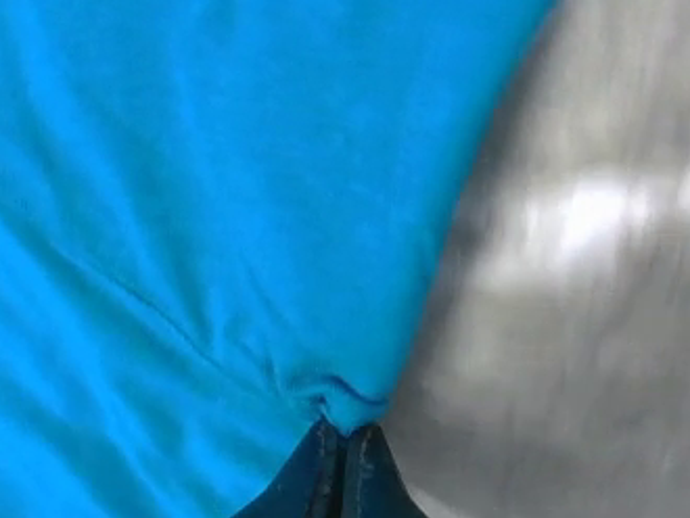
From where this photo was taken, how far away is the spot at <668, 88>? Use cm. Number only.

10.8

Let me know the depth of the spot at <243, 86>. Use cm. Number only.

14.1

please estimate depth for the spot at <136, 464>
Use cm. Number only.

18.2

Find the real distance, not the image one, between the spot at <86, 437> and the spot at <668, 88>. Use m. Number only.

0.142

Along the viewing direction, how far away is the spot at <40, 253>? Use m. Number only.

0.174

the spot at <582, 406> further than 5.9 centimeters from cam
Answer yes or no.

yes

